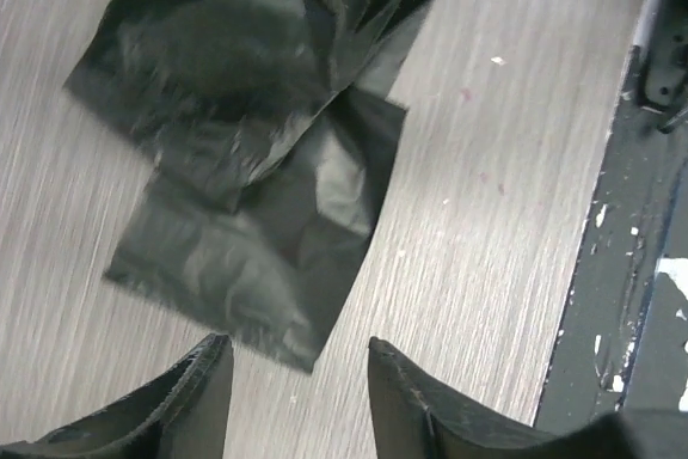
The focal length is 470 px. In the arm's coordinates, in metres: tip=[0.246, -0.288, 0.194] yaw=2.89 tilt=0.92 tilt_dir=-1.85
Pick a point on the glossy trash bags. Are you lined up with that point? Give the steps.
Glossy trash bags: at (250, 256)
Where the gripper would land, going straight down: (289, 326)
Error right in the image ≈ -0.028 m
Error up in the image ≈ 0.048 m
Image right, in the arm's axes = (cos(yaw), sin(yaw)) = (cos(2.89), sin(2.89)) = (-0.969, 0.249)
Image up, in the arm's axes = (-sin(yaw), cos(yaw)) = (-0.249, -0.969)
Move = error right × image right + error up × image up = -0.028 × (-0.969, 0.249) + 0.048 × (-0.249, -0.969) = (0.015, -0.053) m
Target = tip + move = (0.246, -0.288) + (0.015, -0.053) = (0.261, -0.341) m
Length of the move = √(0.015² + (-0.053)²) = 0.055 m
Lined up (within 0.02 m)? 0.055 ≥ 0.02, so no
